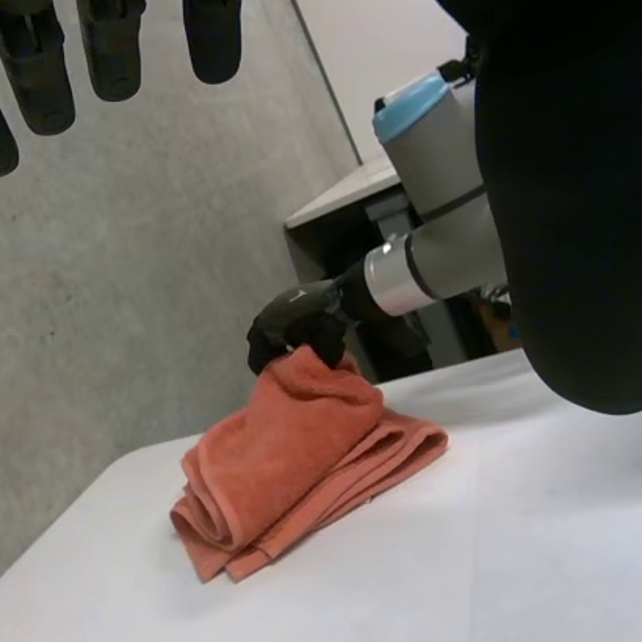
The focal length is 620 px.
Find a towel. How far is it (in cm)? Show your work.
Location: (304, 459)
Edge pixels: (173, 524), (380, 395)
Span in pixels = sqrt((380 - 173)^2 + (524 - 395)^2) = 244 px
Physical span ≈ 22.3 cm
Depth = focal length * physical span / span in pixels = 620 * 22.3 / 244 = 56.7 cm
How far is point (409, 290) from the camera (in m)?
0.51
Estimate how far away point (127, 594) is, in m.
0.54
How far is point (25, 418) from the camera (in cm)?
80.6
